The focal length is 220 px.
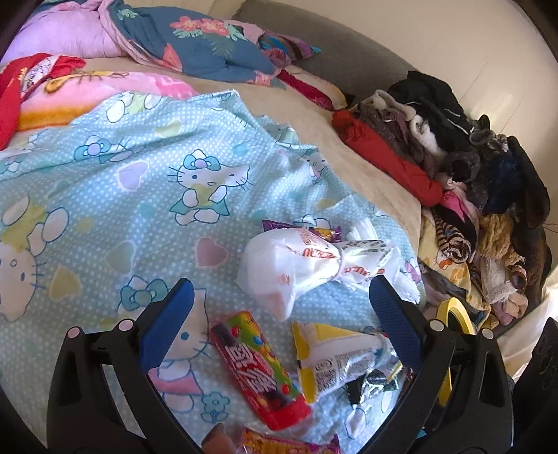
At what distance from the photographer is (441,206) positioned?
747mm

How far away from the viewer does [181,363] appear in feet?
0.377

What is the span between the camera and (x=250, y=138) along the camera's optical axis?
0.308 m

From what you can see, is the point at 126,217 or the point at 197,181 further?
the point at 197,181

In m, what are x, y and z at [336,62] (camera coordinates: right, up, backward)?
(0.393, 1.087, -1.127)

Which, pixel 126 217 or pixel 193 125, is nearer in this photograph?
pixel 126 217

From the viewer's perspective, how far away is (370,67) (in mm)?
1045

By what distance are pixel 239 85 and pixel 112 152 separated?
2.003 ft

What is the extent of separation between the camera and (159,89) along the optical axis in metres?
0.298

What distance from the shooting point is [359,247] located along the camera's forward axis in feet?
0.624

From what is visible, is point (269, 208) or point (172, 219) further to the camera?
point (269, 208)

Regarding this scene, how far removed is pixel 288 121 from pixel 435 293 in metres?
0.859

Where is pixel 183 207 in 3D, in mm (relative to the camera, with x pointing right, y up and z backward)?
(-95, 15, -199)

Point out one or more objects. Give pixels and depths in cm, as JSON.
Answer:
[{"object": "yellow-white wrapper", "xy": [335, 360], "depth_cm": 13.0}, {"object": "red candy tube", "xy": [258, 370], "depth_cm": 11.6}, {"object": "blue Hello Kitty sheet", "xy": [105, 182], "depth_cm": 15.5}, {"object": "knotted white plastic bag", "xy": [300, 265], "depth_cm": 15.3}]

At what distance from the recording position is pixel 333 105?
1.024 metres

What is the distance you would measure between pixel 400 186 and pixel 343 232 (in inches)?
22.18

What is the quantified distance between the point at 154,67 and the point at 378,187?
0.770m

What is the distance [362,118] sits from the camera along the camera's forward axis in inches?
27.62
